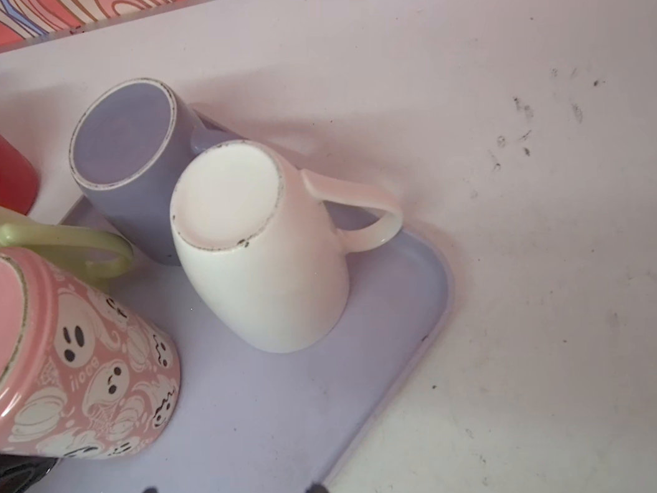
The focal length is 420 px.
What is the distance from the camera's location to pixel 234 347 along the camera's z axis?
0.829 ft

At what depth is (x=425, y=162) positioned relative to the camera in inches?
11.37

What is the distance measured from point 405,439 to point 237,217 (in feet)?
0.457

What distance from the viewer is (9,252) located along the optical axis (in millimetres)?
163

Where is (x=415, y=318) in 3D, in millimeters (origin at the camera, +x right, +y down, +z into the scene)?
(44, 38, 246)

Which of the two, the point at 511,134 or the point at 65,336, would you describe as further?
the point at 511,134

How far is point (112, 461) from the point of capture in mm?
232

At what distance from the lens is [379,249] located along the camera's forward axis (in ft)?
0.869

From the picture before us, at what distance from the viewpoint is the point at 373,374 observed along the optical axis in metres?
0.236

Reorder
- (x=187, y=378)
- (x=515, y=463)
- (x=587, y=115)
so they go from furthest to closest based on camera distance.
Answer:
(x=587, y=115) > (x=187, y=378) > (x=515, y=463)

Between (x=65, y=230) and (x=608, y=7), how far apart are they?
14.09 inches

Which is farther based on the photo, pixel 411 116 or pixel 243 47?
pixel 243 47

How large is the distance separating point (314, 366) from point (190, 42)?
30.5 cm

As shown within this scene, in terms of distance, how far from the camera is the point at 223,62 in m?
0.361

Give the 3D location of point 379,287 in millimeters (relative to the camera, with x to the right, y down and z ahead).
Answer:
(27, 23, 256)

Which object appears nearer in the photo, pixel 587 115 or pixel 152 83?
pixel 152 83

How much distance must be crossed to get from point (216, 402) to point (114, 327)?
0.082 metres

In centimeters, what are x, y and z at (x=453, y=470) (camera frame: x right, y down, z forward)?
(5.7, 10.2, 21.7)

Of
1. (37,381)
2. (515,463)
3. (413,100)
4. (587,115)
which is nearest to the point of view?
(37,381)

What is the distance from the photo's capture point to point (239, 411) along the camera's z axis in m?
0.236

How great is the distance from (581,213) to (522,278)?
0.045 meters

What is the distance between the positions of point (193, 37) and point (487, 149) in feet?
0.889

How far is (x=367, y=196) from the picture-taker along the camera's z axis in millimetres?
213
